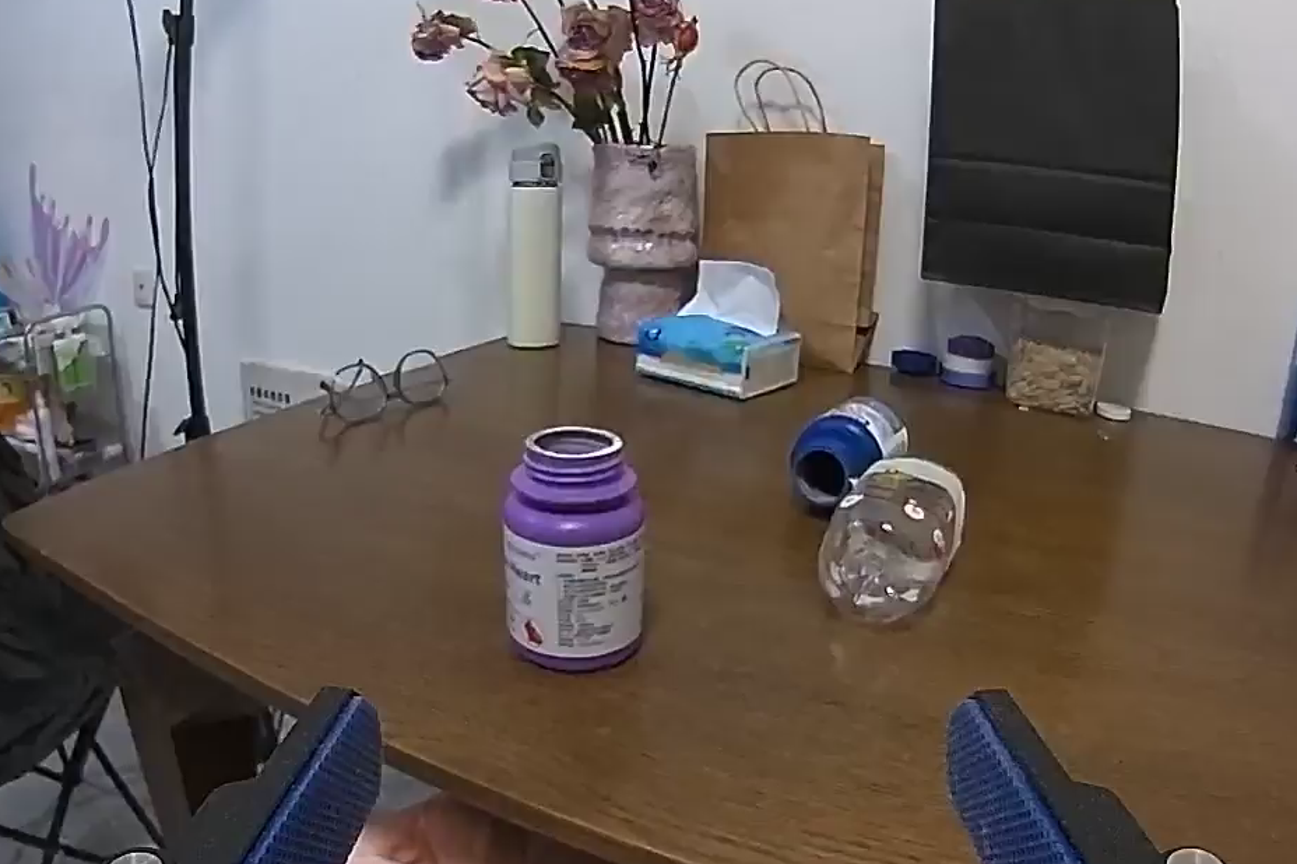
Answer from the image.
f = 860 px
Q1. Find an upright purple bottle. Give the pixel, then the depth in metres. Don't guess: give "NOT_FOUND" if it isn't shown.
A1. (575,555), 0.354 m

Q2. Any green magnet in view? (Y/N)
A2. N

